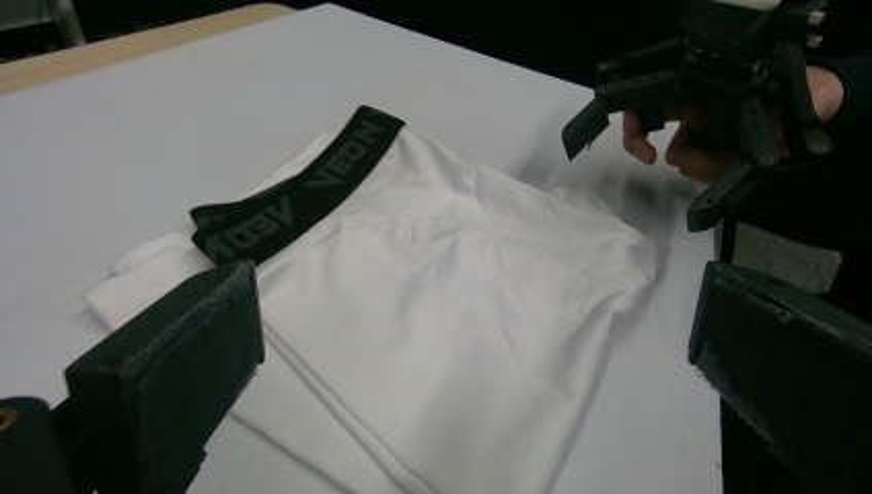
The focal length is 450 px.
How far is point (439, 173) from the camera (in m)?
0.31
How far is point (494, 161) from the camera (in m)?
0.36
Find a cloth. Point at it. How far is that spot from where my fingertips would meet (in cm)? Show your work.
Where the fingertips would meet: at (474, 276), depth: about 11.4 cm
Cloth: at (449, 293), depth: about 25.4 cm
Forward = object depth - fingertip depth = 25.4 - 11.4 = 14.0 cm
Right of the fingertips: about -0.2 cm
Down from the fingertips: about 1.9 cm
Straight-line distance = sqrt(forward^2 + right^2 + down^2) = sqrt(14.0^2 + (-0.2)^2 + 1.9^2) = 14.1 cm
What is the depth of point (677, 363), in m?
0.24
